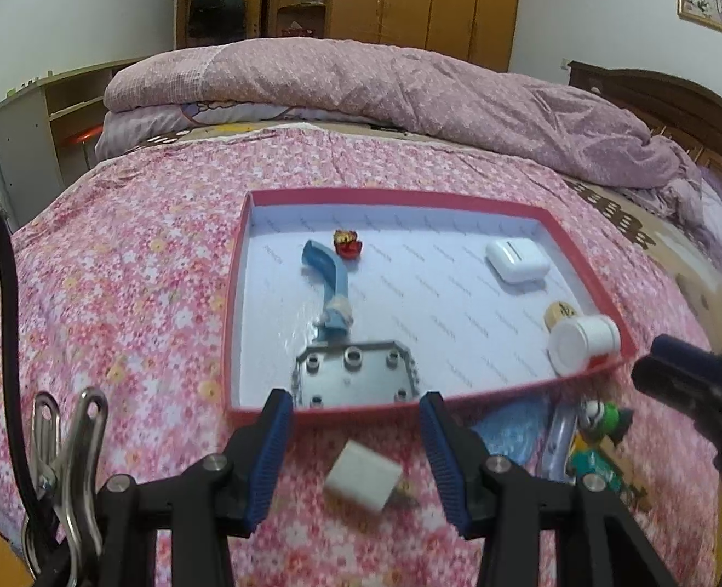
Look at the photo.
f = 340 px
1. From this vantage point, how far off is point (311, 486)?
approximately 5.6 in
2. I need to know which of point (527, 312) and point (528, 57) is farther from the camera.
point (528, 57)
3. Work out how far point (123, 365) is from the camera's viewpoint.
approximately 6.4 in
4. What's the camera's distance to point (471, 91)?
approximately 26.3 in
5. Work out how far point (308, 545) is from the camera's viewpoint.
approximately 4.9 in
